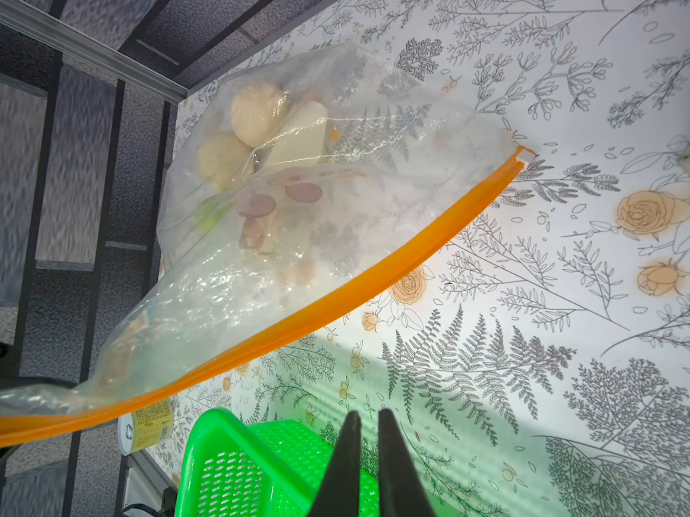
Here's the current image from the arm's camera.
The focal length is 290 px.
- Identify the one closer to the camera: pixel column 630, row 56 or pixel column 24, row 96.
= pixel column 630, row 56
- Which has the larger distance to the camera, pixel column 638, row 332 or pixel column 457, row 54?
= pixel column 457, row 54
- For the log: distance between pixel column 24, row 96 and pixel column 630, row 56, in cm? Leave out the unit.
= 85.0
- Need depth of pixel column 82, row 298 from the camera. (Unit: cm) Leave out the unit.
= 61.5
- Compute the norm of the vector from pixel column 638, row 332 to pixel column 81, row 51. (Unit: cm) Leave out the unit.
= 90.2
